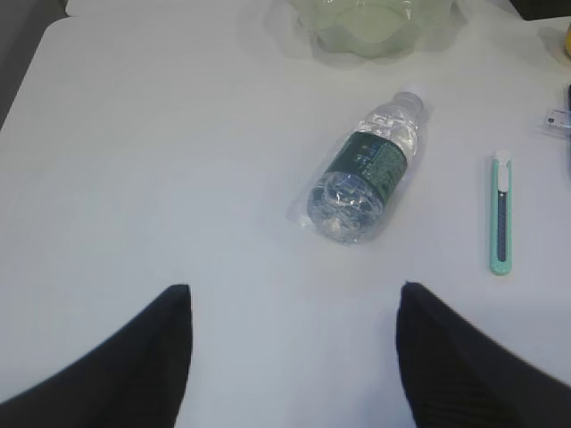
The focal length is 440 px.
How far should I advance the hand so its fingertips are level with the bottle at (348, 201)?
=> 223 millimetres.
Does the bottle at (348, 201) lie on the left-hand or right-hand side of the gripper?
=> Right.
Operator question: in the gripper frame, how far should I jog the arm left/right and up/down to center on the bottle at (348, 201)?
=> 46 millimetres right, 53 millimetres down.
